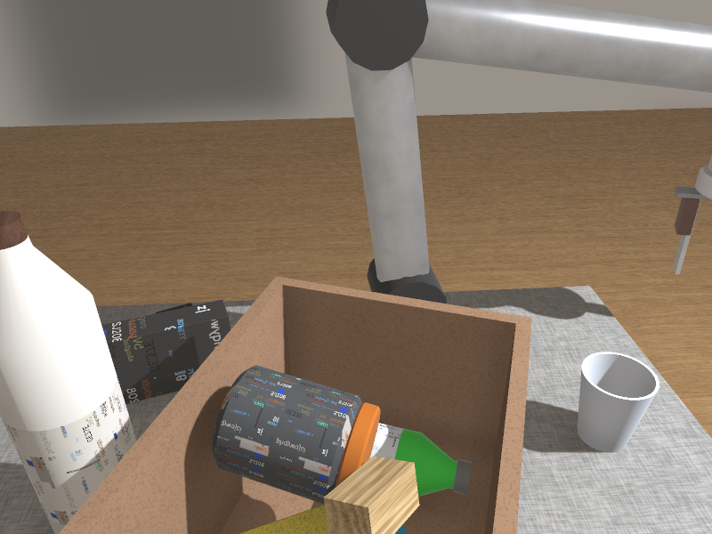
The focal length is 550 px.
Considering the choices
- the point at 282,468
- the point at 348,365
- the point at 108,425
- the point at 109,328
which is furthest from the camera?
the point at 109,328

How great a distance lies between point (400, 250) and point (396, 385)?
14.8 cm

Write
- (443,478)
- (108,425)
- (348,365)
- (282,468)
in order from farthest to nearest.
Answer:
(348,365)
(443,478)
(108,425)
(282,468)

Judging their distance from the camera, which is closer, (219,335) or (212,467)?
(212,467)

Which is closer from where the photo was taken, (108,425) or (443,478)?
(108,425)

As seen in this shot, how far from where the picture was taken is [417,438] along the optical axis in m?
0.525

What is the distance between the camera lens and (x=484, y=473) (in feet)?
1.852

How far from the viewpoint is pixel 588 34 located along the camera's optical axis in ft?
1.722

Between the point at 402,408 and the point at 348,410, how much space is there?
0.196m

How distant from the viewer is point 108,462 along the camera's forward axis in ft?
1.521

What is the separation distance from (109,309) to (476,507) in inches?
23.56

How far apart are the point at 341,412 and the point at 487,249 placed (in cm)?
239.7

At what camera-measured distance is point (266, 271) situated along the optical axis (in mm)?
2559

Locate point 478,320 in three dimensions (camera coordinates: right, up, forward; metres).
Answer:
(0.115, -0.050, 0.516)

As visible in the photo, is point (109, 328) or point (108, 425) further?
point (109, 328)

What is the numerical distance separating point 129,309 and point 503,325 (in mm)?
576

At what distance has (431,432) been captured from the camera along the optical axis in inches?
23.85

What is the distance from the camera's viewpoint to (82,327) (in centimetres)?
41.0

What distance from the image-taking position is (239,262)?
8.616 feet

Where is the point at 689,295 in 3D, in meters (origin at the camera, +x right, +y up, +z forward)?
(1.418, -0.119, 2.348)

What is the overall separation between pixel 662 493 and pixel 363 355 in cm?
32.4

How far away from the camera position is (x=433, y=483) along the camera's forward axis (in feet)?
1.678

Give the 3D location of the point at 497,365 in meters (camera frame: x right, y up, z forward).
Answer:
(0.137, -0.095, 0.535)
